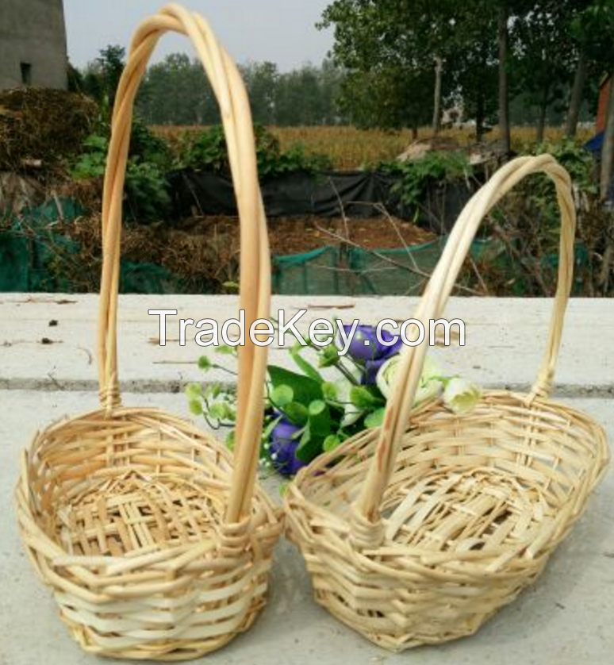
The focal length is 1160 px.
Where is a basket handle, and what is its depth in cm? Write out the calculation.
Pixel: (248, 226)
Edges: (173, 4), (232, 520)
Apparent size = sqrt((232 - 173)^2 + (520 - 4)^2) = 519 px
Real size: about 27.0 cm
Distance from the camera = focal length * real size / apparent size = 1160 * 27.0 / 519 = 60.3 cm
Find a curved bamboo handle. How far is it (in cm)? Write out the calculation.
Pixel: (435, 310)
Edges: (353, 536), (553, 158)
Apparent size = sqrt((553 - 353)^2 + (536 - 158)^2) = 428 px
Real size: about 22.2 cm
Distance from the camera = focal length * real size / apparent size = 1160 * 22.2 / 428 = 60.2 cm
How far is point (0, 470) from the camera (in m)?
0.848
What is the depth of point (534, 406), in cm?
82.5
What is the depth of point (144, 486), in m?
0.779
